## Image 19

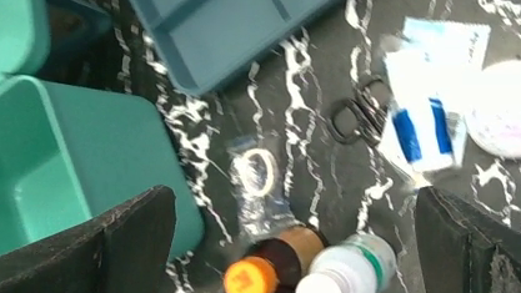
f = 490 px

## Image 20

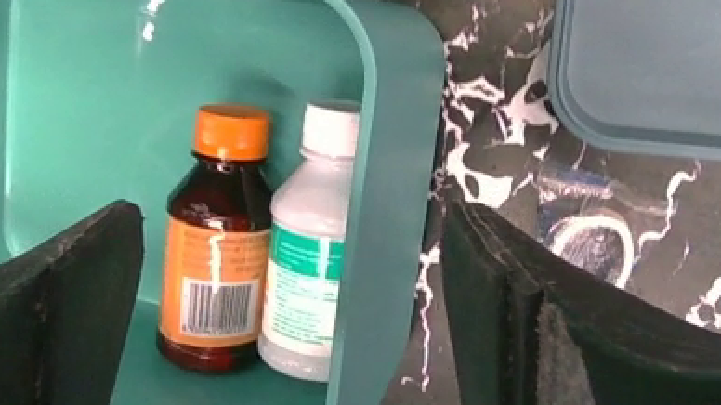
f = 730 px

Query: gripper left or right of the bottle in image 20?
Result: right
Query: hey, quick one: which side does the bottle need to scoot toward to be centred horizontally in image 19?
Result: left
